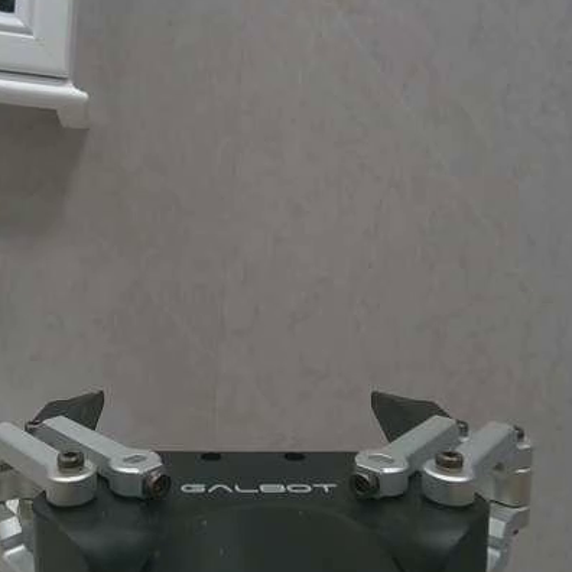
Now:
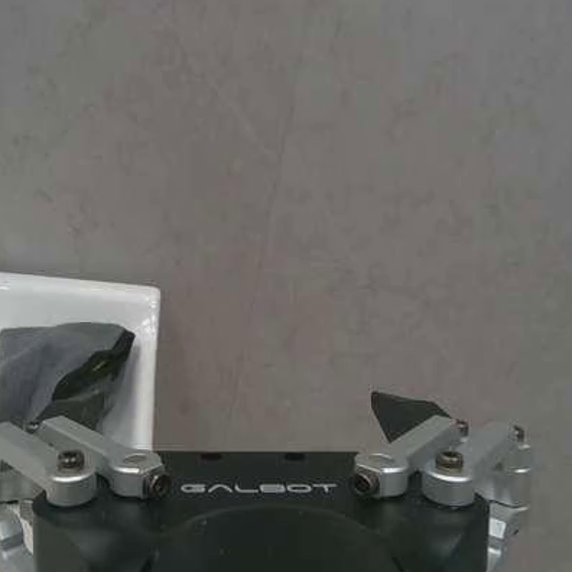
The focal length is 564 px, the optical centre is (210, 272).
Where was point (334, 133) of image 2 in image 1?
[250, 335]
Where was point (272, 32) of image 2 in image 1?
[201, 276]
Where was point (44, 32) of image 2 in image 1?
[54, 287]
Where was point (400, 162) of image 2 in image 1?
[299, 350]
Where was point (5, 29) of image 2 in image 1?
[29, 287]
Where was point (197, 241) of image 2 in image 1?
[163, 421]
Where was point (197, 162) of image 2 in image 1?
[159, 363]
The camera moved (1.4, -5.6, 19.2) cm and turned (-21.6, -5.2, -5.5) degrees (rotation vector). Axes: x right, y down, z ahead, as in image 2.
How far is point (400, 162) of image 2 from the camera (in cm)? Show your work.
Match in image 1: (299, 350)
Lens distortion: small
With the camera's turn undone = (299, 350) rotated by (21.6, 5.2, 5.5) degrees = (357, 145)
Disparity in x = 357 − 400 = -43 px
Pixels from centre = 357 − 210 = 147 px
Depth = (focal length × move right − pixels from centre × move ahead) ÷ disparity = (564 × 1.4 − 147 × 19.2) ÷ (-43) = (789.6 − 2822.4) ÷ (-43) = -2032.8 ÷ (-43) = 47.3 cm
